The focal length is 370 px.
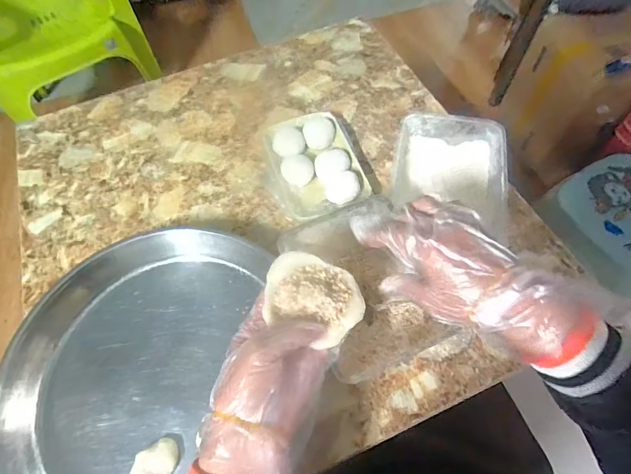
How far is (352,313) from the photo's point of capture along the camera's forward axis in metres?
0.309

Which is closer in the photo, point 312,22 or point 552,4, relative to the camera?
point 552,4

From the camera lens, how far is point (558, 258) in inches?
19.16

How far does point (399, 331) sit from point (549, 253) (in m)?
0.246

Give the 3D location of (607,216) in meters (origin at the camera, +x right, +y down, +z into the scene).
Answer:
(0.594, -0.042, 0.752)

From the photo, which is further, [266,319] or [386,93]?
[386,93]

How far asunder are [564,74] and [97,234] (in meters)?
1.159

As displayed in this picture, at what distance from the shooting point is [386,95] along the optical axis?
649 mm

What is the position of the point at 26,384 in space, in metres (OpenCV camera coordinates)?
(-0.329, 0.168, 0.420)

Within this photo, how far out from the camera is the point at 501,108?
3.986ft

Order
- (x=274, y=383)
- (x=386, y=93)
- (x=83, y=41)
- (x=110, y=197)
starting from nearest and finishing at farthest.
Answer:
(x=274, y=383)
(x=110, y=197)
(x=386, y=93)
(x=83, y=41)

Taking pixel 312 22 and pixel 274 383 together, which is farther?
pixel 312 22

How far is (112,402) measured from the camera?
0.432m

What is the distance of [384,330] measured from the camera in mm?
430

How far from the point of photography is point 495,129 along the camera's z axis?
20.29 inches

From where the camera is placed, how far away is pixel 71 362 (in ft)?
1.469

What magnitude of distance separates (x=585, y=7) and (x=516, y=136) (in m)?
0.366

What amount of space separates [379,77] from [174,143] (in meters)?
0.381

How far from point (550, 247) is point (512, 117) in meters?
0.849

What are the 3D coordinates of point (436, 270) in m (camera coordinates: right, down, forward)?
(0.091, 0.025, 0.278)

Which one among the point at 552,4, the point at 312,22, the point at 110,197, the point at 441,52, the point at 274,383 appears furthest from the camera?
the point at 312,22

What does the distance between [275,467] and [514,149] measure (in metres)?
1.236

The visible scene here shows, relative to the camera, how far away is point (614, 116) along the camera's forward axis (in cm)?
93.0
